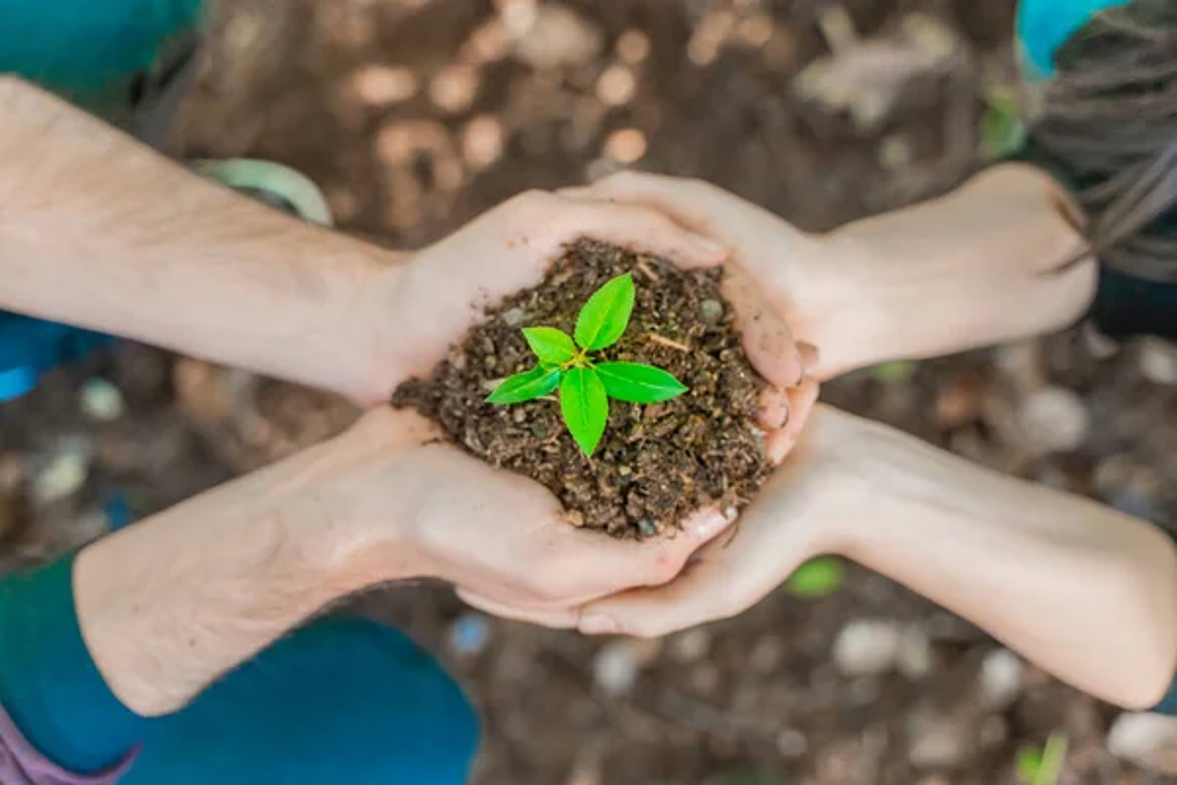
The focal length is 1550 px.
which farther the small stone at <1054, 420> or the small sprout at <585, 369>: The small stone
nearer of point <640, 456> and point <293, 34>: Point <640, 456>
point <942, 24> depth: 971 mm
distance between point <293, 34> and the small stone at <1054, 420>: 533 mm
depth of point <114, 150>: 732 mm
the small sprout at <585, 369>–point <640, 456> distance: 60 mm
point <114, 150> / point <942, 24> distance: 518 mm
